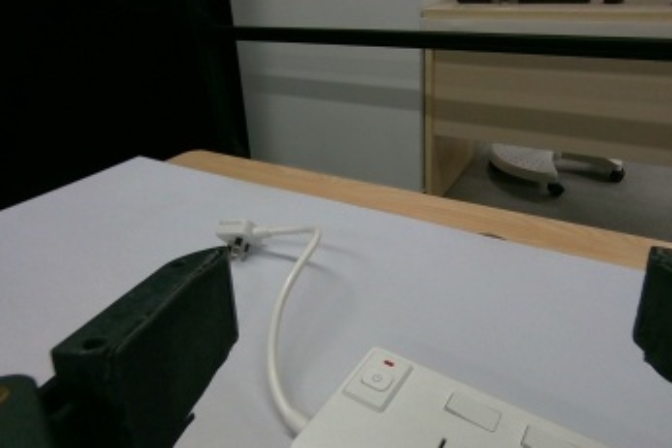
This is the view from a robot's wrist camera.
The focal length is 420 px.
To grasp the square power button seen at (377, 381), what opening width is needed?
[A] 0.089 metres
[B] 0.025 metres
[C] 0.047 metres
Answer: B
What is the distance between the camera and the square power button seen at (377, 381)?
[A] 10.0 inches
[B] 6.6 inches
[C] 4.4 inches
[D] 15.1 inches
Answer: A
